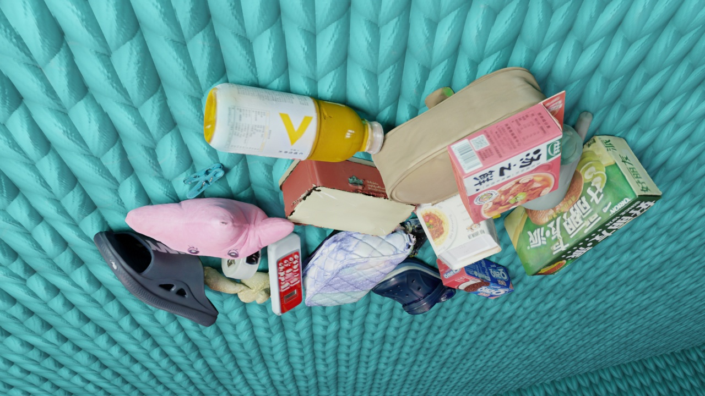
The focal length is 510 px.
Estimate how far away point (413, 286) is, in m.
0.932
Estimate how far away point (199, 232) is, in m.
0.582
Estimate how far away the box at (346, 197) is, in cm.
66.3
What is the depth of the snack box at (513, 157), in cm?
53.0
